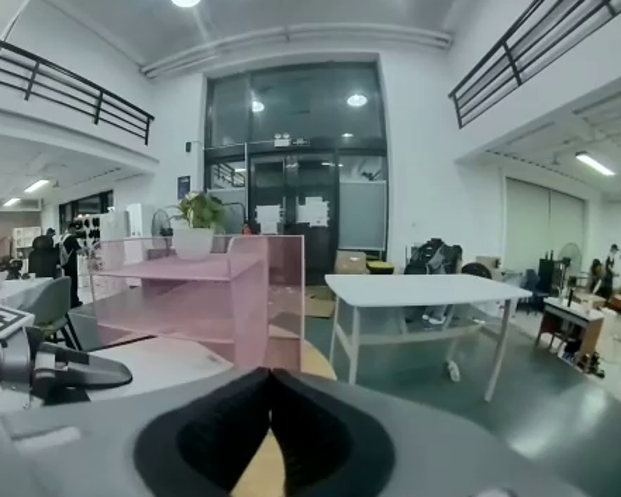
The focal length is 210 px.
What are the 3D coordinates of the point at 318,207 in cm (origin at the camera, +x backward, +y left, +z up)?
(-386.2, -16.0, 73.9)

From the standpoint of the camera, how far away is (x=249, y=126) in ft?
12.399

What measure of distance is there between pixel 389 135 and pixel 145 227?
4.855m

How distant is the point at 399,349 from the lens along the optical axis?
1823 mm

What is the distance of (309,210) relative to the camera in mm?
3868

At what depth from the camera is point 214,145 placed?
385.3 centimetres

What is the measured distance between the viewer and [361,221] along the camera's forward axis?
153.09 inches

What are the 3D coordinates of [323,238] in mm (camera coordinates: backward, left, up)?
(-3903, -233, 180)

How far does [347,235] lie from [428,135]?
7.581ft

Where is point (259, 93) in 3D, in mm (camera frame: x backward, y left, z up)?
(-3756, 911, 3170)

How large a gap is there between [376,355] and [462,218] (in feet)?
10.154

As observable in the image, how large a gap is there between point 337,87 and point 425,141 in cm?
193.3

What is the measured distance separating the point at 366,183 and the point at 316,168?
954 millimetres

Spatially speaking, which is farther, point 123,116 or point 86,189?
point 86,189

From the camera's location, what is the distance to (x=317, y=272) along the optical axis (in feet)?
13.024

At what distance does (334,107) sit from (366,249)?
275.1cm

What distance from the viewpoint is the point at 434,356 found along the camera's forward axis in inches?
66.19

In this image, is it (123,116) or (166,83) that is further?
(166,83)

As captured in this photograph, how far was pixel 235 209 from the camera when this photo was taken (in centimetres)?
364.2

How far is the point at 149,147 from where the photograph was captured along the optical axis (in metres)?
3.523
